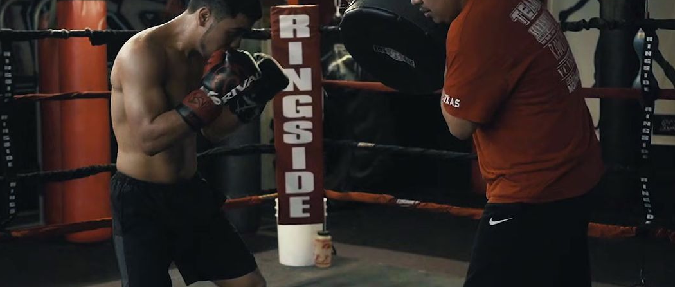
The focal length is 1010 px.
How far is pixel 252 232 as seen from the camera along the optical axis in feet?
16.5

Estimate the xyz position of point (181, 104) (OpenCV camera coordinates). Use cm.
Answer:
(-33, -8, 213)

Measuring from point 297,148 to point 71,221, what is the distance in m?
1.59

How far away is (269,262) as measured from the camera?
4208mm

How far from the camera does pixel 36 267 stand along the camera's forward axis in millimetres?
4317

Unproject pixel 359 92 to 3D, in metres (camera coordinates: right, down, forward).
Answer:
(0.13, -0.31, 6.16)

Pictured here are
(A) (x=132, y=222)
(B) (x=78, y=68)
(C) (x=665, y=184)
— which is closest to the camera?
(A) (x=132, y=222)

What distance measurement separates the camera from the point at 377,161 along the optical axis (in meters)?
6.28

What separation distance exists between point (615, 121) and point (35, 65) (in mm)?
3319

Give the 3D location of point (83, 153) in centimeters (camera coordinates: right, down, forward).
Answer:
(-123, 5, 485)

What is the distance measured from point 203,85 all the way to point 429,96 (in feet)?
14.9

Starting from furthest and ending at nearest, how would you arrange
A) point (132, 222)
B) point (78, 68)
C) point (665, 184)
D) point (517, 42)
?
point (665, 184), point (78, 68), point (132, 222), point (517, 42)

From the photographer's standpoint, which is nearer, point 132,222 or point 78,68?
point 132,222

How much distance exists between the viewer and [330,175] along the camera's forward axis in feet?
20.6

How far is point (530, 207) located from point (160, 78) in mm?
848

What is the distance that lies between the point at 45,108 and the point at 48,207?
52cm

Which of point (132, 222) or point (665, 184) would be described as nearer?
point (132, 222)

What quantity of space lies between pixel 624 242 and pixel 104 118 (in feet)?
8.46

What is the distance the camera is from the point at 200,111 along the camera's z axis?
2113 millimetres

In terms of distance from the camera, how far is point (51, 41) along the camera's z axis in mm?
4913

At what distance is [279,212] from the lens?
3.88 m

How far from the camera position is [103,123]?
491 centimetres

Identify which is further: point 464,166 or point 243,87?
point 464,166
